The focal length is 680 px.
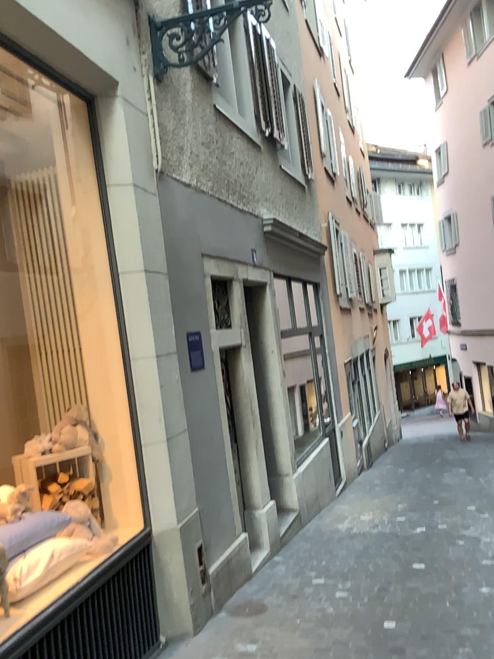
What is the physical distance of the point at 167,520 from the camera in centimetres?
413

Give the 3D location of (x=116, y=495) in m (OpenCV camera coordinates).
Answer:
(-0.80, 1.02, 4.13)

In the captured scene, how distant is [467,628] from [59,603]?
7.55 feet

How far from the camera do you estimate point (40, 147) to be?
4.51 meters

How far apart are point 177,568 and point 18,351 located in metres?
1.82

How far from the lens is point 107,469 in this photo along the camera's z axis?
4.15 meters

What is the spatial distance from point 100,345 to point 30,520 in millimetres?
1192

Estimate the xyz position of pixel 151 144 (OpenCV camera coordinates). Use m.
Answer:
(-0.64, -1.24, 4.60)

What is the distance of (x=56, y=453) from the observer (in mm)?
3965

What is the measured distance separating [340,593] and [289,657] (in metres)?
1.04

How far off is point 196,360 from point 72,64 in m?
2.10

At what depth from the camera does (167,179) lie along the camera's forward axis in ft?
15.6

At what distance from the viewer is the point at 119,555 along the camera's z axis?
363 cm

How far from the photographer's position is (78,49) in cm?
370

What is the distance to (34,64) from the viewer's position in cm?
357

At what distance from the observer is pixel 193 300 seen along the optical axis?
4.83 metres

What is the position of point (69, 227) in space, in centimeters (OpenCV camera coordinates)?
(-111, -64, 425)

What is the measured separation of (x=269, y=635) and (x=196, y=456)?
1344 millimetres
